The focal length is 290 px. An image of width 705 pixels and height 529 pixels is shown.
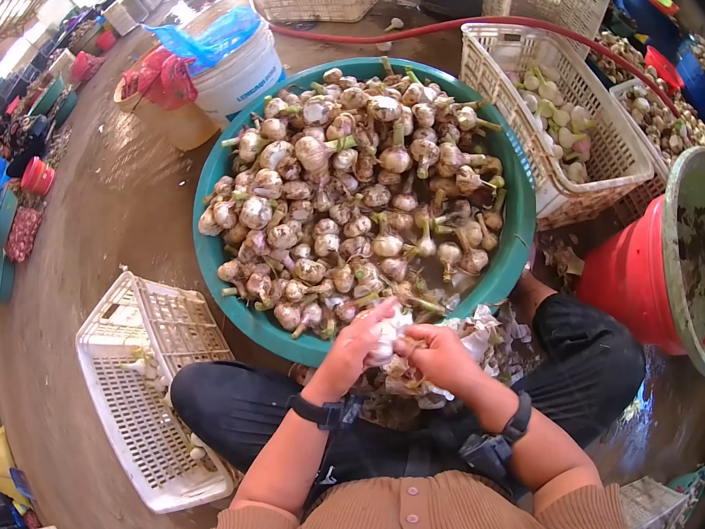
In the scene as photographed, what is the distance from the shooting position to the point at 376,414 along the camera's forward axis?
0.548 m

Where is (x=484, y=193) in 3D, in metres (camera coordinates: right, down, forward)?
(0.274, -0.146, 0.543)

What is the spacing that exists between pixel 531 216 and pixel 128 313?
996mm

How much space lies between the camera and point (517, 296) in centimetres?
57.4

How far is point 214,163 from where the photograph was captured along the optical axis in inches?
24.60

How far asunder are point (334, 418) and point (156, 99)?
91.3 cm

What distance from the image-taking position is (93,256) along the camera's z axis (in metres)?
0.950

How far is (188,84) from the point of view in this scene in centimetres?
48.0

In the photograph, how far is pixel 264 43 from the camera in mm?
555

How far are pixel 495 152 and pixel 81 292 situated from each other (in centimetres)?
172.8

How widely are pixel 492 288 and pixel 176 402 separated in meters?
0.578

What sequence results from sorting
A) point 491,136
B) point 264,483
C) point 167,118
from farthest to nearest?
1. point 167,118
2. point 491,136
3. point 264,483

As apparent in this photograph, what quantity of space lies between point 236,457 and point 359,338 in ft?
1.009

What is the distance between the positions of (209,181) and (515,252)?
684mm

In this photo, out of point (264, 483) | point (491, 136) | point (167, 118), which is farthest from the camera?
point (167, 118)

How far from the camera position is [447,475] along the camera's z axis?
265 mm

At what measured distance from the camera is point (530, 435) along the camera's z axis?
241 mm

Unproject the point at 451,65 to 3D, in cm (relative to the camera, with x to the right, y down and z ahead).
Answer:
(43.8, -85.1, 97.4)

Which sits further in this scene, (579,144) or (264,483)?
(579,144)

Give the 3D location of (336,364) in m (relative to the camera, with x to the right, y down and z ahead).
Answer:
(-0.017, 0.110, 0.305)

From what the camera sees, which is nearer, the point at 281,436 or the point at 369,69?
the point at 281,436

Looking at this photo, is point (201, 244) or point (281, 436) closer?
point (281, 436)

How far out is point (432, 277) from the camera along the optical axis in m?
0.545
